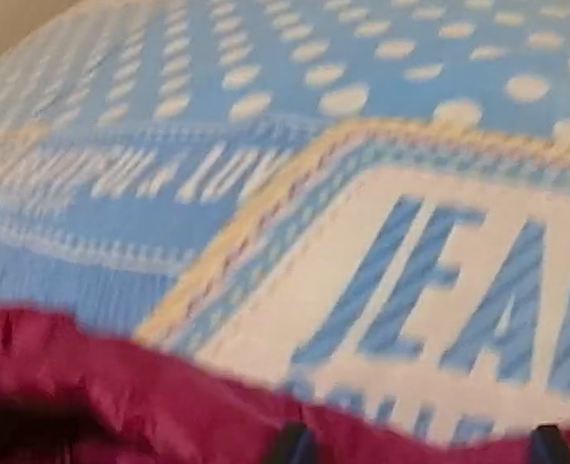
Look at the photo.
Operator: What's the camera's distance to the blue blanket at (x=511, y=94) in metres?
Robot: 0.297
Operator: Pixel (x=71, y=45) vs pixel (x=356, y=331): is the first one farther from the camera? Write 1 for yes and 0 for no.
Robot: 1
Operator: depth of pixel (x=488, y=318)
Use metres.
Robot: 0.184
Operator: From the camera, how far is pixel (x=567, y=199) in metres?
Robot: 0.222
